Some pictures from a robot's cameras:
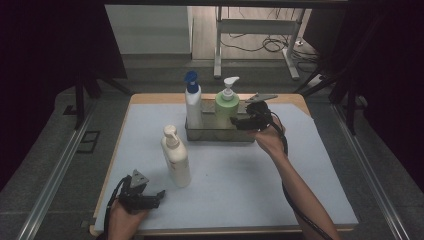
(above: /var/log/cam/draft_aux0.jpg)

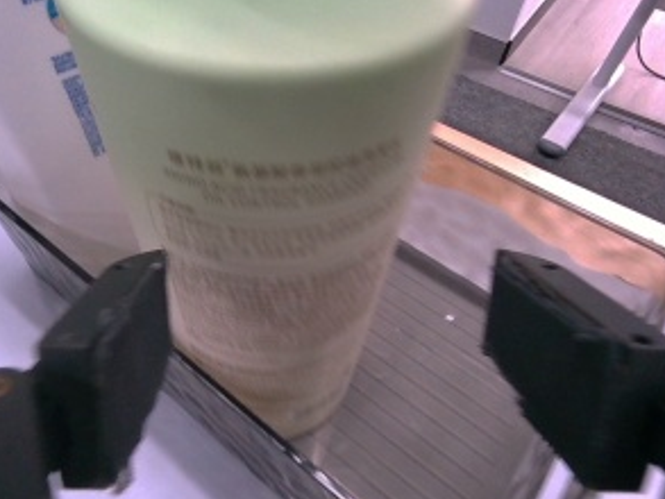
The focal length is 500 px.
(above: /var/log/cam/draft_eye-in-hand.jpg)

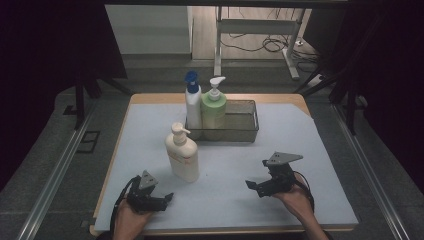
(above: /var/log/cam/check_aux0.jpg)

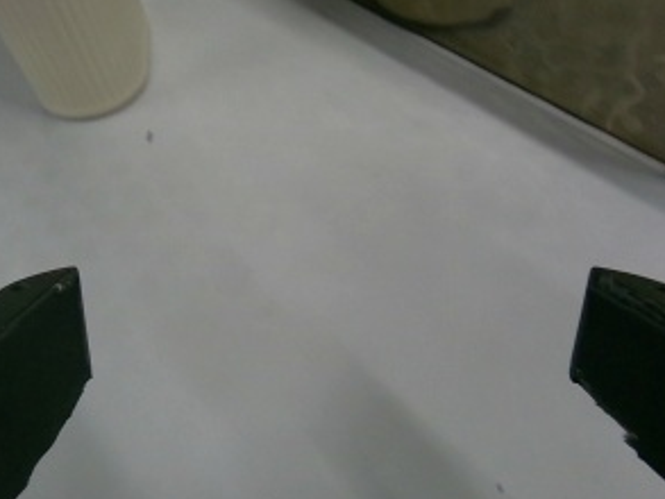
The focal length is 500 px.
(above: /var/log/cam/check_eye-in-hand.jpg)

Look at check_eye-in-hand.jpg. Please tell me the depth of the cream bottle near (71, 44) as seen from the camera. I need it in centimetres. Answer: 19.9
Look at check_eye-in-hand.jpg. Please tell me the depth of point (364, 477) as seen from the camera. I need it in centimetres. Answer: 14.1
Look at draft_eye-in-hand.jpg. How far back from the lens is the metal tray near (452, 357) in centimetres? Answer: 25.0
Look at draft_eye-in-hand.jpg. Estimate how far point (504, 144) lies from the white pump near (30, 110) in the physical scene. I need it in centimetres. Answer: 132.6
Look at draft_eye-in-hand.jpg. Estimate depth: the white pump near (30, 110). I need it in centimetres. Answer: 16.5
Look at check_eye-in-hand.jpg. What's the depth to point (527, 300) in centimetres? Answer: 17.3
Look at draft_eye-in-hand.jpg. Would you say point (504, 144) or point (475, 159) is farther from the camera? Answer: point (504, 144)
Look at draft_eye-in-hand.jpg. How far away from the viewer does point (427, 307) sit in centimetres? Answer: 26.5
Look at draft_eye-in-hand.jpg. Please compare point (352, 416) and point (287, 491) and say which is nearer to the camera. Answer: point (287, 491)
